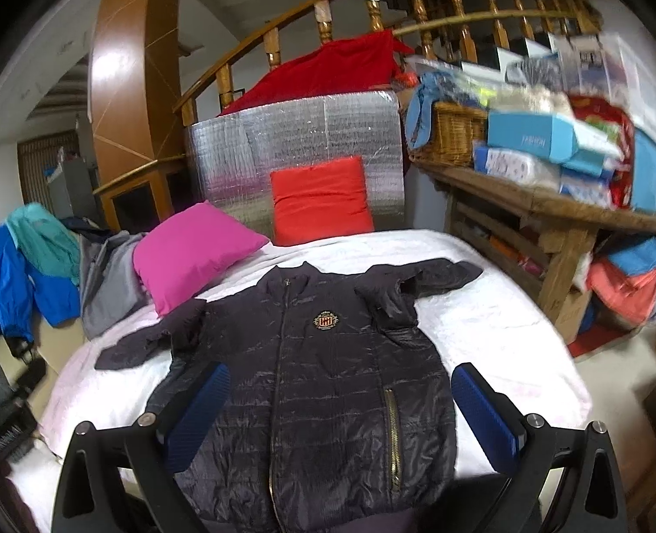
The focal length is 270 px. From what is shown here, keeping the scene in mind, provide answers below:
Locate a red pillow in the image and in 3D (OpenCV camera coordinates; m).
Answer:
[319,199], at (-0.035, -0.273, 1.070)

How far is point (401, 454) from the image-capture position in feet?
0.867

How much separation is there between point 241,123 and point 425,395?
1.218 meters

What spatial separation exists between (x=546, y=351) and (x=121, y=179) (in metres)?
1.578

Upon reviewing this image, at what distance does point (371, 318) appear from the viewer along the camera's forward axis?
509mm

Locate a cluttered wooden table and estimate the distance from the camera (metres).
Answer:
(552, 195), 0.421 metres

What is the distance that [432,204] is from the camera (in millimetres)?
1238

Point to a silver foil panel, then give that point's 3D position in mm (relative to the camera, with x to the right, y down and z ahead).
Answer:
(298, 144), at (-135, -554, 1115)

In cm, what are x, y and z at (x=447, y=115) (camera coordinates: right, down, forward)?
(36.4, -48.0, 67.6)

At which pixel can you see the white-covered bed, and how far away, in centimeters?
(484, 325), 46.0 centimeters

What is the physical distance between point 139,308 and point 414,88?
1.168 metres

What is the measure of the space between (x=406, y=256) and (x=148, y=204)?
1.110m

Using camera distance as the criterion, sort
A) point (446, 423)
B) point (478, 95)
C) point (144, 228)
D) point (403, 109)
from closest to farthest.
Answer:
point (446, 423) < point (478, 95) < point (403, 109) < point (144, 228)

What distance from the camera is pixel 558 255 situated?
0.517m

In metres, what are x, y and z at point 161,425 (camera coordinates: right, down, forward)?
(-0.054, 0.050, 0.062)

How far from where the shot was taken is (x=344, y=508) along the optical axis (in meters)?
0.219

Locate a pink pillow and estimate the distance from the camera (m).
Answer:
(189, 253), 0.705 m

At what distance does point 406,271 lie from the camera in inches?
19.03

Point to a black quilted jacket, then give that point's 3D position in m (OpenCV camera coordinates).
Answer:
(324, 369), at (-0.007, 0.163, 0.404)

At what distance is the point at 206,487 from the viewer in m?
0.239

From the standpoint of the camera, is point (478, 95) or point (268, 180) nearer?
point (478, 95)

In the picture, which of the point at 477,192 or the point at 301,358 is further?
the point at 477,192

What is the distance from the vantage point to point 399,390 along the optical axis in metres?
0.339
